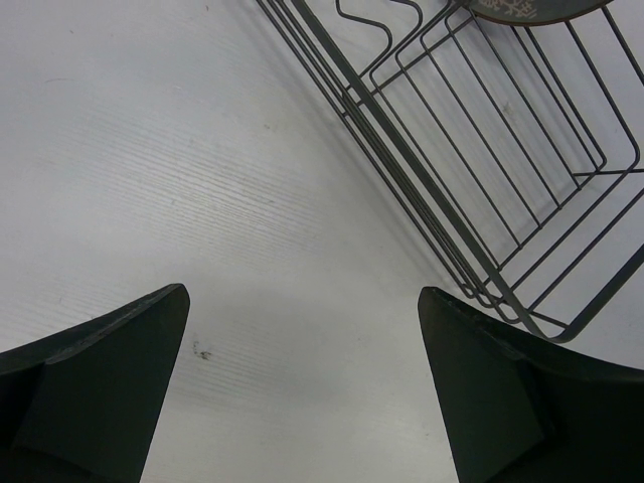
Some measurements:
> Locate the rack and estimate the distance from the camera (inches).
483,200, 14.4in
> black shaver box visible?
no
